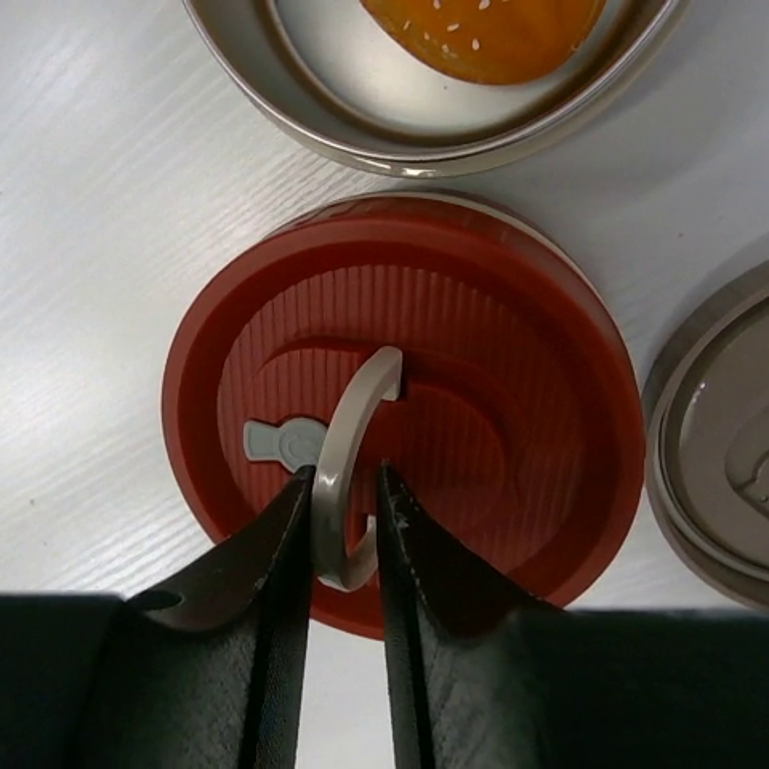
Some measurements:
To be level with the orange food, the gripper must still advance 6.1 cm.
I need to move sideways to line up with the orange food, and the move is 2.9 cm right.
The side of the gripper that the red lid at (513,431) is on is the right.
